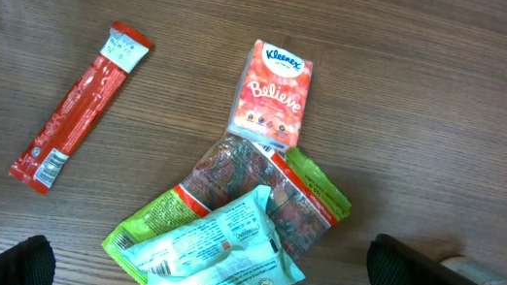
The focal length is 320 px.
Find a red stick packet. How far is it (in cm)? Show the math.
Position in the image: (78, 107)
Opposite edges: (26, 183), (135, 31)
Span in pixels = √((135 − 26)² + (183 − 31)²) = 187 px
True span ≈ 15.2 cm
Distance = focal length × true span / span in pixels = 320 × 15.2 / 187 = 26.0 cm
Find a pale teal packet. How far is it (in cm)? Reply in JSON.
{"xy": [221, 251], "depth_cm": 23.6}
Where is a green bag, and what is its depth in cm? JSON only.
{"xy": [314, 194], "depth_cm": 26.6}
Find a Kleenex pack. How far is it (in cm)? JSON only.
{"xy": [272, 94], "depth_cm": 23.5}
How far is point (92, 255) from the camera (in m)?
0.272
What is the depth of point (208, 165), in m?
0.255
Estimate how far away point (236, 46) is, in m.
0.267
